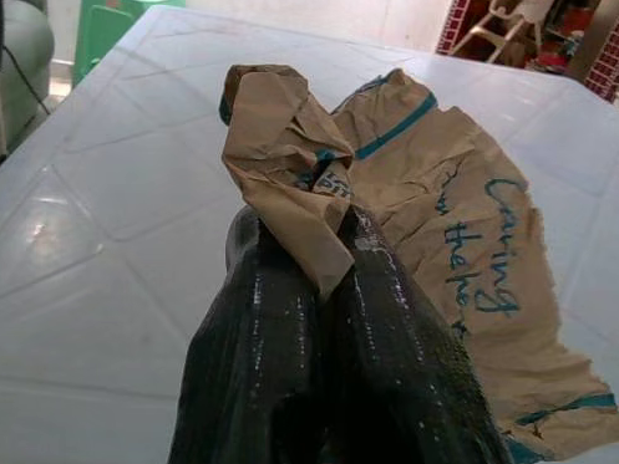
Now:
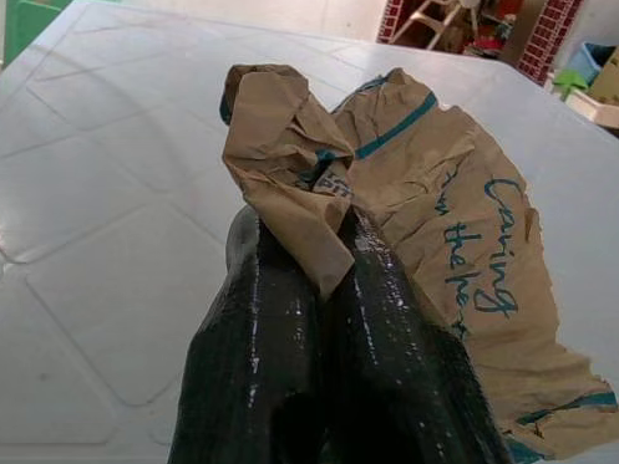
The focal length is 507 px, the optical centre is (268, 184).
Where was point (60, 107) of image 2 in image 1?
[144, 104]
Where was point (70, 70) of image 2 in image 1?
[151, 70]
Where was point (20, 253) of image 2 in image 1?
[118, 230]
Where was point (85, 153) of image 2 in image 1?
[168, 147]
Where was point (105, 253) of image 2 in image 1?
[191, 236]
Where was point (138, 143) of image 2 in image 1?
[216, 140]
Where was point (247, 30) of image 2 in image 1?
[312, 39]
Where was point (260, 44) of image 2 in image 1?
[326, 52]
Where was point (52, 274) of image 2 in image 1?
[146, 251]
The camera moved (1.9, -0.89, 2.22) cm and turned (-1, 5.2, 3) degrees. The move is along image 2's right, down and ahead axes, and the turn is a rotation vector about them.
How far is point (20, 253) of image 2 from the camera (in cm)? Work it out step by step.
Match in image 1: (118, 230)
Lens distortion: small
Corrected for the turn = (118, 230) rotated by (1, -5.2, -3) degrees = (69, 232)
Shift in x = 69 - 20 = 49 px
Pixels from centre = 69 - 268 = -199 px
Depth = (focal length · move right - pixels from centre · move ahead) / shift = (507 · 1.9 - (-199) · 2.22) / 49 = (963.3 - (-441.78)) / 49 = 1405.08 / 49 = 28.7 cm
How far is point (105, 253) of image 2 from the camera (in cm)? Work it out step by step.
Match in image 1: (191, 236)
Lens distortion: small
Corrected for the turn = (191, 236) rotated by (1, -5.2, -3) degrees = (146, 233)
Shift in x = 146 - 105 = 41 px
Pixels from centre = 146 - 268 = -122 px
Depth = (focal length · move right - pixels from centre · move ahead) / shift = (507 · 1.9 - (-122) · 2.22) / 41 = (963.3 - (-270.84)) / 41 = 1234.14 / 41 = 30.1 cm
